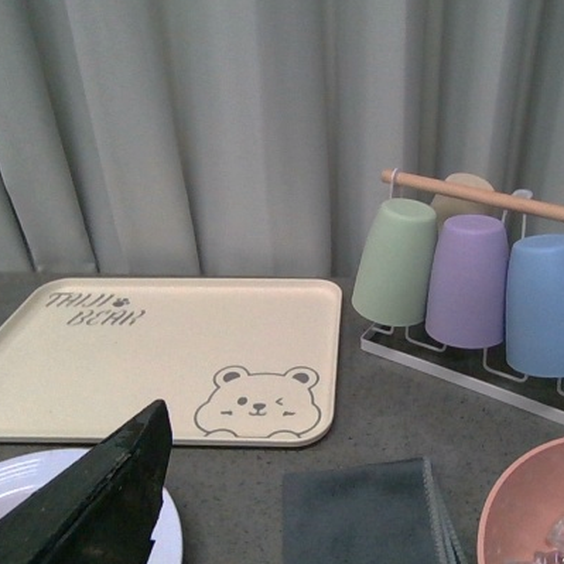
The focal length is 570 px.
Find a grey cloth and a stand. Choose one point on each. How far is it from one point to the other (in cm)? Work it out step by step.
Grey cloth: pixel (372, 537), depth ≈ 40.4 cm
Stand: pixel (468, 378), depth ≈ 55.3 cm
Difference in the image plane ≈ 13.7 cm
Depth difference = 55.3 − 40.4 = 14.9 cm
Total distance = √(difference in the image plane² + depth difference²) = √(13.7² + 14.9²) = 20.2 cm
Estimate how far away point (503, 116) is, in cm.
64.4
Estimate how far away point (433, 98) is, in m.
0.665
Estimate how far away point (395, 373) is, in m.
0.576
